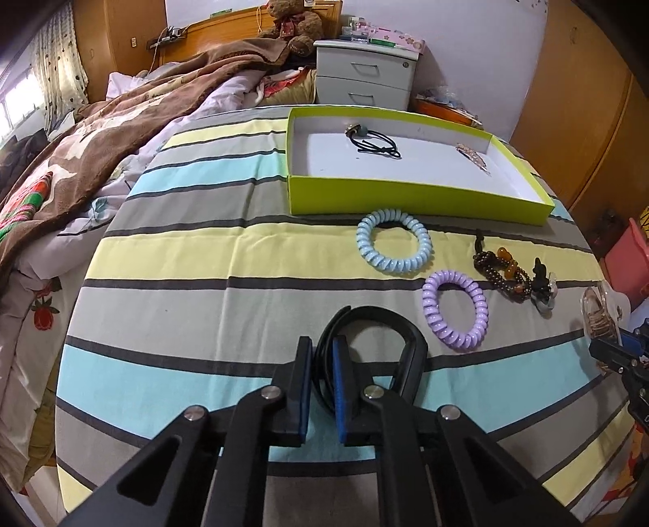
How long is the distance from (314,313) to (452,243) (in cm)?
11.9

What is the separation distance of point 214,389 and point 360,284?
0.335 ft

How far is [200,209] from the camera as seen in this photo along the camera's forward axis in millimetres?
181

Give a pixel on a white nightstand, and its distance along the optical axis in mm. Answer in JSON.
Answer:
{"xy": [365, 73], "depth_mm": 701}

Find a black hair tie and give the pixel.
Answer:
(375, 142)

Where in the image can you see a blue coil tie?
[365,247]

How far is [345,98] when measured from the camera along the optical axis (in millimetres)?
820

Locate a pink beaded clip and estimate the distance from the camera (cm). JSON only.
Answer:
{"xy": [474, 156], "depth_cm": 24.4}

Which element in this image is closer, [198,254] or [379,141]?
[198,254]

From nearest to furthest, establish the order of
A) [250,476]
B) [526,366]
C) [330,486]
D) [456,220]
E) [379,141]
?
1. [250,476]
2. [330,486]
3. [526,366]
4. [456,220]
5. [379,141]

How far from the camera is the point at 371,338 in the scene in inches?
5.17

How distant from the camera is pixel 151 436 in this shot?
0.092m

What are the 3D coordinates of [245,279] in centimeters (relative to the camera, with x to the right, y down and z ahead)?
(-4.6, 0.1, 14.8)

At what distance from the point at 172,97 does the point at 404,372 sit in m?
0.993

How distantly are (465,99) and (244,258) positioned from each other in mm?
1464

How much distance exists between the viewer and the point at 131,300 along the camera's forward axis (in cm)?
13.6

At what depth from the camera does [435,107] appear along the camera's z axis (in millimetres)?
879

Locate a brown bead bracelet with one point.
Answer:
(506,273)

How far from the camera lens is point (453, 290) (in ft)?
0.489

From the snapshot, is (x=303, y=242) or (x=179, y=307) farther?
(x=303, y=242)

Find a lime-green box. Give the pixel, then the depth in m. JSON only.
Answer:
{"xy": [405, 200], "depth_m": 0.168}

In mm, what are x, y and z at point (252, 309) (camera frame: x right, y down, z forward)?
(-39, 18, 137)

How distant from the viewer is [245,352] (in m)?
0.124
